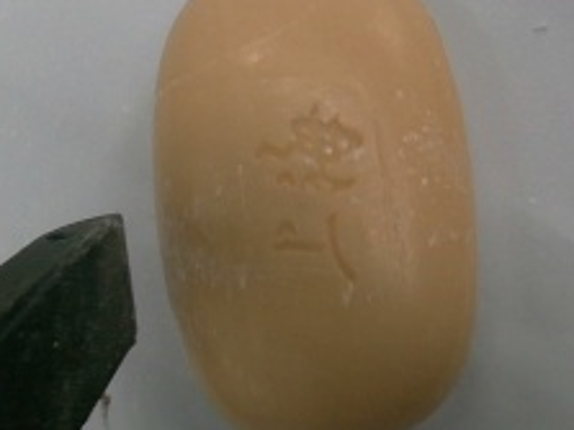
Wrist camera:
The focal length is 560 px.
* **the soap at pixel (320,199) camera distance:** 3.6 inches
* **the soap at pixel (320,199) to pixel (155,336) dist:** 2.1 inches
* **pixel (78,189) z-depth:** 4.8 inches
* **depth of pixel (101,24):** 4.7 inches
* **depth excess of pixel (24,124) over pixel (250,397):** 1.0 inches
* **closer to camera (pixel (297,27) vs pixel (155,336)):** pixel (297,27)
* **estimated 3D distance, pixel (78,189) to pixel (101,24):** 1.4 inches
